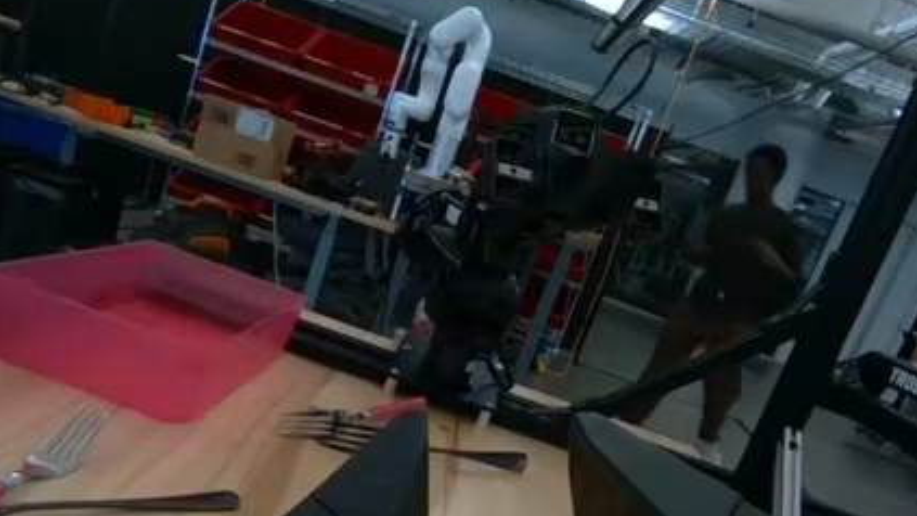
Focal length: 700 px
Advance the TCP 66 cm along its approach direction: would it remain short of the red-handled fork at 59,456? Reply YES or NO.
NO
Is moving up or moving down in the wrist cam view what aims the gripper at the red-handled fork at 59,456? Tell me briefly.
Go down to aim at the red-handled fork at 59,456.
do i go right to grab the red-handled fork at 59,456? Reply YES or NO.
NO
